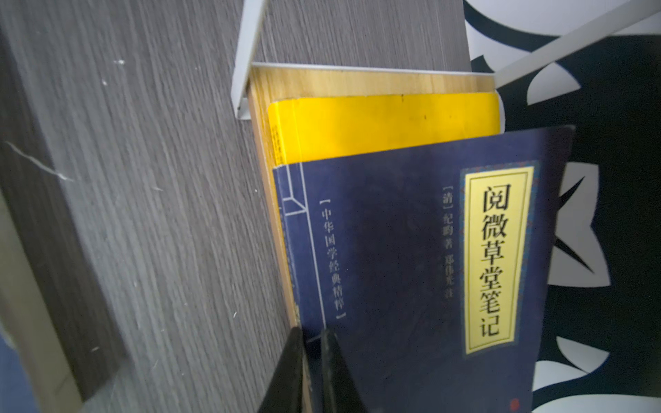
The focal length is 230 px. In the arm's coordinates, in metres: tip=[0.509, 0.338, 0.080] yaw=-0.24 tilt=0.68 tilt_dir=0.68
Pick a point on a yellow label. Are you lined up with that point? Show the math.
Yellow label: pixel (496, 202)
Spot straight below the gripper: (272, 300)
Offset right in the image ≈ 0.087 m
Offset up in the image ≈ 0.054 m
Image right, in the arm's axes = (cos(yaw), sin(yaw)) = (cos(-0.24), sin(-0.24)) = (0.971, -0.238)
Image up, in the arm's axes = (-sin(yaw), cos(yaw)) = (0.238, 0.971)
Move = offset right × image right + offset up × image up = 0.087 × (0.971, -0.238) + 0.054 × (0.238, 0.971) = (0.097, 0.032) m
Target = tip + move = (0.509, 0.338) + (0.097, 0.032) = (0.606, 0.370) m
Distance to move = √(0.097² + 0.032²) = 0.102 m
Lined up (within 0.02 m)? 0.102 ≥ 0.02, so no
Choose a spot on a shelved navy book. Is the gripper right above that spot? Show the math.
Shelved navy book: pixel (421, 235)
Spot straight below the gripper: (272, 300)
Offset right in the image ≈ 0.049 m
Offset up in the image ≈ 0.040 m
Image right, in the arm's axes = (cos(yaw), sin(yaw)) = (cos(-0.24), sin(-0.24)) = (0.971, -0.238)
Image up, in the arm's axes = (-sin(yaw), cos(yaw)) = (0.238, 0.971)
Move = offset right × image right + offset up × image up = 0.049 × (0.971, -0.238) + 0.040 × (0.238, 0.971) = (0.057, 0.027) m
Target = tip + move = (0.509, 0.338) + (0.057, 0.027) = (0.566, 0.365) m
Distance to move = √(0.057² + 0.027²) = 0.063 m
Lined up (within 0.02 m)? 0.063 ≥ 0.02, so no
